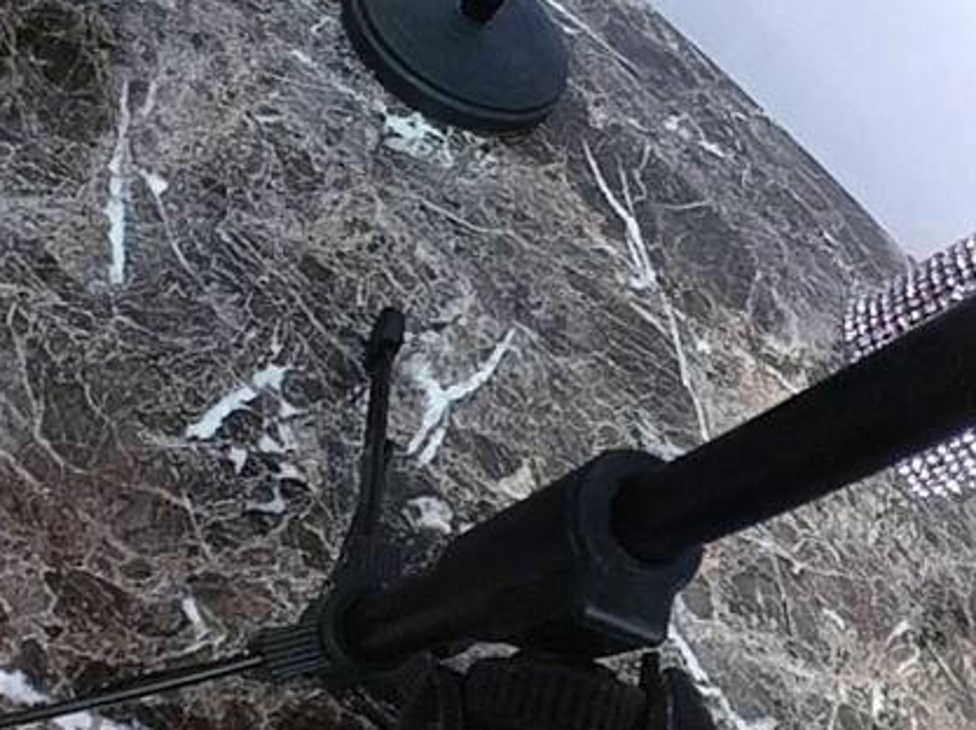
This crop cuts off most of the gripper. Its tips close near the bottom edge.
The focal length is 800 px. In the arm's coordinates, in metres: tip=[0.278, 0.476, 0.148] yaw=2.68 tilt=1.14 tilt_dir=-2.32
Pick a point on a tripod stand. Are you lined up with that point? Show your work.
Tripod stand: at (525, 581)
Where the gripper would land if lowered straight down: (552, 704)
Offset right in the image: about -0.010 m
Offset up in the image: about 0.014 m
Image right, in the arm's axes = (cos(yaw), sin(yaw)) = (cos(2.68), sin(2.68)) = (-0.895, 0.445)
Image up, in the arm's axes = (-sin(yaw), cos(yaw)) = (-0.445, -0.895)
Move = offset right * image right + offset up * image up = -0.010 * (-0.895, 0.445) + 0.014 * (-0.445, -0.895) = (0.003, -0.017) m
Target = tip + move = (0.278, 0.476) + (0.003, -0.017) = (0.281, 0.459) m
Length of the move = sqrt(0.003^2 + (-0.017)^2) = 0.017 m
Lined up (within 0.02 m)? 0.017 < 0.02, so yes
